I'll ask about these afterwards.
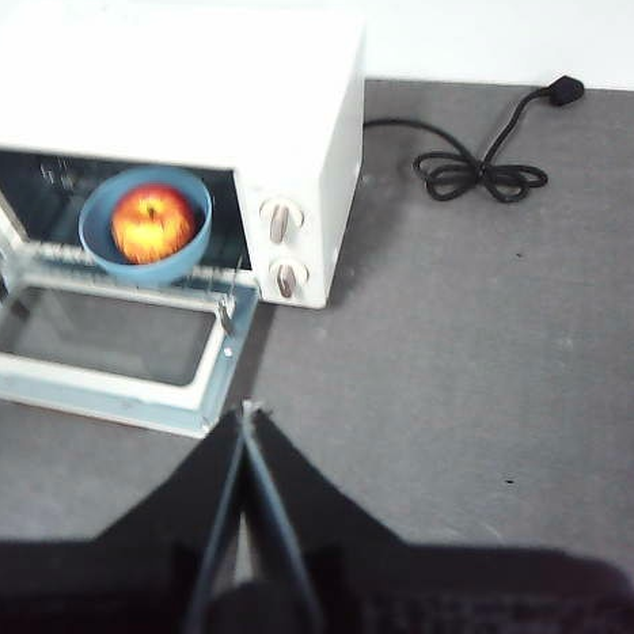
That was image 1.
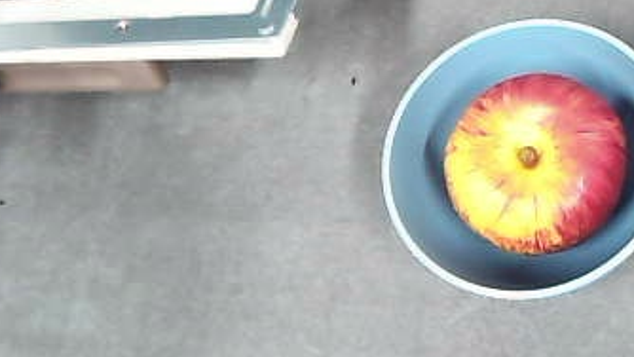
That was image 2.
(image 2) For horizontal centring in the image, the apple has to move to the left.
